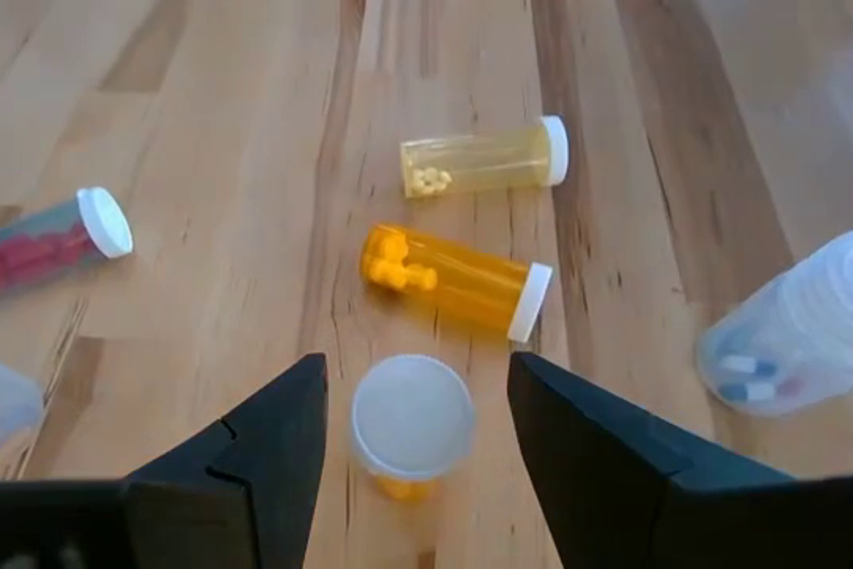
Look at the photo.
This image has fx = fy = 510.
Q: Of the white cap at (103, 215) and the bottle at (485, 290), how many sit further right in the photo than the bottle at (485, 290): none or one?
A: None
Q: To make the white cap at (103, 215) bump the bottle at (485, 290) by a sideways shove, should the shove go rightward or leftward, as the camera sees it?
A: Rightward
